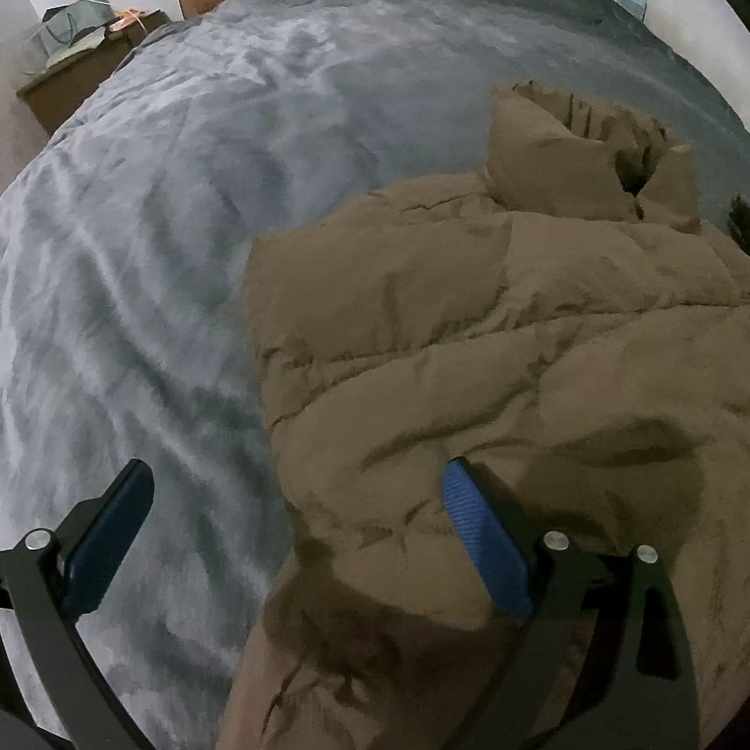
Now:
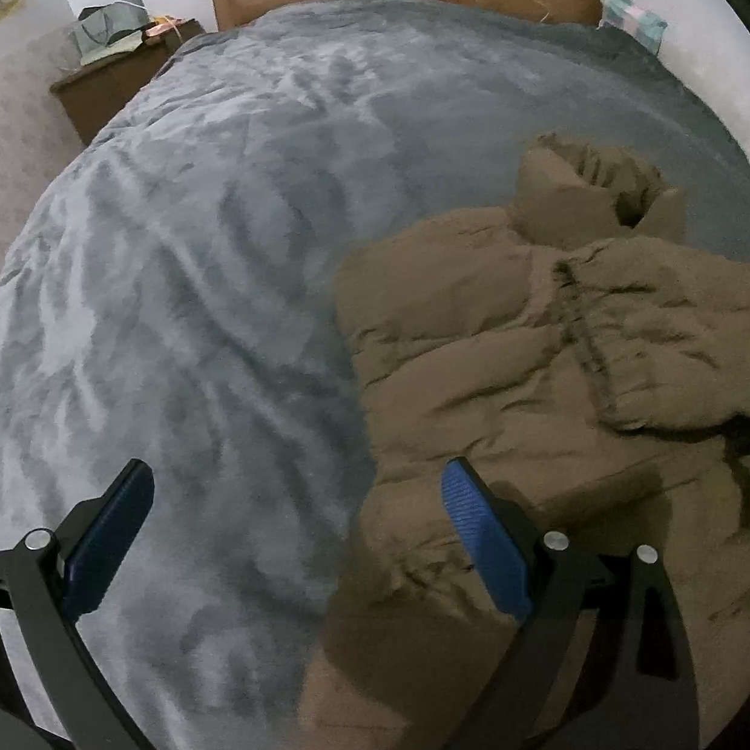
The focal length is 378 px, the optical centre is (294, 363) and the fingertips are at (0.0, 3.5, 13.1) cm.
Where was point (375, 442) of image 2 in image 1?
[288, 497]
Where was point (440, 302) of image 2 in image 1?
[370, 306]
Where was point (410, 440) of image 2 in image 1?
[328, 501]
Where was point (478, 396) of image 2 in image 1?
[425, 439]
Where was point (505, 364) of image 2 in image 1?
[469, 389]
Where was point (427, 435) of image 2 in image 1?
[349, 496]
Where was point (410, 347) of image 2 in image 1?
[326, 372]
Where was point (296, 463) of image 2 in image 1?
[207, 512]
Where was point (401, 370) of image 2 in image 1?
[316, 403]
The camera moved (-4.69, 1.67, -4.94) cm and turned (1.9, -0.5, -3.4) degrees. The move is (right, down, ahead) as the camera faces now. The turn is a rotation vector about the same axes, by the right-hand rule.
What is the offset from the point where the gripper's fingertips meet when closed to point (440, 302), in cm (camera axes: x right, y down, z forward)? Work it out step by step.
Same point in image 1: (370, 306)
Lens distortion: too large to triangulate
Estimated depth ≈ 18.5 cm
Right of the camera ≈ 7.6 cm
Down from the camera ≈ -3.2 cm
From the fingertips = (right, down, depth) − fingertips = (7.6, -3.2, 18.5) − (0.0, 3.5, 13.1) = (7.6, -6.7, 5.4) cm
If I closed now, would that point be between the fingertips? no
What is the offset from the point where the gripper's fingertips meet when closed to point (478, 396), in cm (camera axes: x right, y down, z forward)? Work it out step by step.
Same point in image 1: (425, 439)
Lens distortion: large, but it mostly cancels out here
With the camera's turn undone = (425, 439) rotated by (-1.9, 0.5, 3.4) degrees = (425, 460)
Shift in y = 460 − 396 = 64 px
Pixels from centre = 460 − 363 = 97 px
Depth = (focal length × move down − pixels from centre × move ahead) / shift = (378 × 1.67 − 97 × (-4.94)) / 64 = (631.26 − (-479.18)) / 64 = 1110.44 / 64 = 17.4 cm
Right of the camera ≈ 9.4 cm
Down from the camera ≈ 1.7 cm
From the fingertips = (right, down, depth) − fingertips = (9.4, 1.7, 17.4) − (0.0, 3.5, 13.1) = (9.4, -1.8, 4.3) cm
If I closed now, would that point be between the fingertips? no
